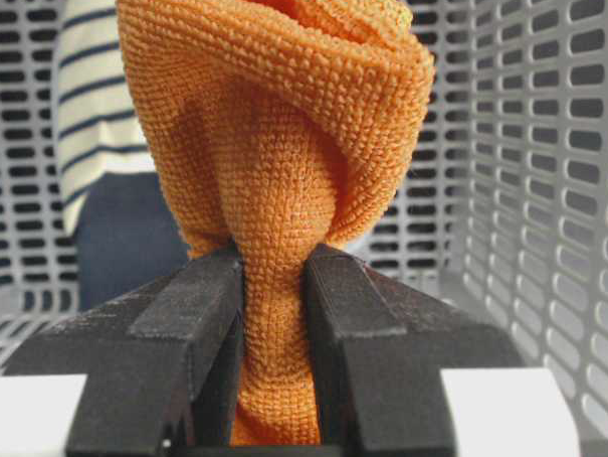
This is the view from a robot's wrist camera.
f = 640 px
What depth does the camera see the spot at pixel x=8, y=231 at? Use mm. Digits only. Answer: 457
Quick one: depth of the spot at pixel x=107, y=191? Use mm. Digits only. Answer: 369
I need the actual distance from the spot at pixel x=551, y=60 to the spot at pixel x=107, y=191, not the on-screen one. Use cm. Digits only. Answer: 26.2
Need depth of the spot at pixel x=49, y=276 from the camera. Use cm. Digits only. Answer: 47.1
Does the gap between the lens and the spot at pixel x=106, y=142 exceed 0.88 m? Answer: no
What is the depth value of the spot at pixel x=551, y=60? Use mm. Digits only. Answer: 355
